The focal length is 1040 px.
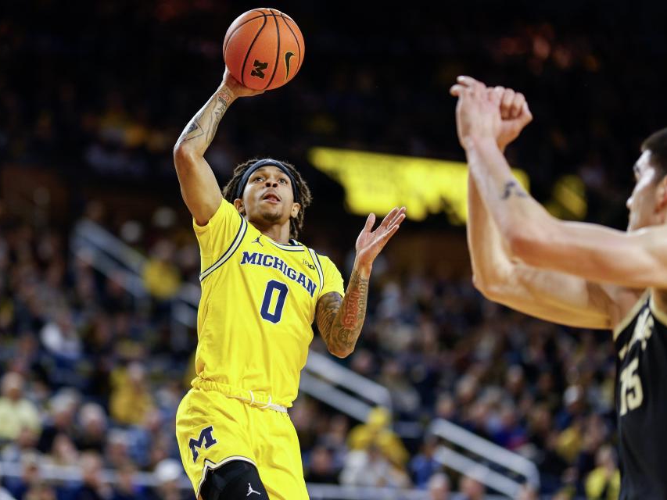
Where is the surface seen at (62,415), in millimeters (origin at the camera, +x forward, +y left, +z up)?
(11424, 3000, -1829)

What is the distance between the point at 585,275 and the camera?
286 centimetres

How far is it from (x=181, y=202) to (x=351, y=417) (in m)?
8.11

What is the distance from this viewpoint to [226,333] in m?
5.16

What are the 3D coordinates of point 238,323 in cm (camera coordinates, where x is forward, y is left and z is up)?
(518, 47, -37)

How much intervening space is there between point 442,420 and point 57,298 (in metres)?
5.79

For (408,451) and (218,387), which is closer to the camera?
(218,387)

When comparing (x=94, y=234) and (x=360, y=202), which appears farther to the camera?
(x=360, y=202)

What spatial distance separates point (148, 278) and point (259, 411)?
12345 mm

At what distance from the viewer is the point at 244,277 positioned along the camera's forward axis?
17.3ft

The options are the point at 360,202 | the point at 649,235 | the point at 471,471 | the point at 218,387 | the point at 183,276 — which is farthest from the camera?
the point at 360,202

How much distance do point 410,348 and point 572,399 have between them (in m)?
3.25

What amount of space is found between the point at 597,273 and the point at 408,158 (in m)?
19.5

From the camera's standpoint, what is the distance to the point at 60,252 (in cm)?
1815

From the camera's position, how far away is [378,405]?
15.3 m

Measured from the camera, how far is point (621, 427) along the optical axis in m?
3.14

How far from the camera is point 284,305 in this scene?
5.33 m

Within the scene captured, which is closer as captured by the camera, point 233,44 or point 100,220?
point 233,44

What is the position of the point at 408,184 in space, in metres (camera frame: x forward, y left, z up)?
(22.22, -1.61, 1.40)

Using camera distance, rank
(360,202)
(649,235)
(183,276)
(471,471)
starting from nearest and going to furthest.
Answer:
(649,235) → (471,471) → (183,276) → (360,202)

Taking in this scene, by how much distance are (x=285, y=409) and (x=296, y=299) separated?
1.87ft

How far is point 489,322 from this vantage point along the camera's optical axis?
19334 millimetres

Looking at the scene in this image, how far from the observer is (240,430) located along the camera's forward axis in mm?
5013
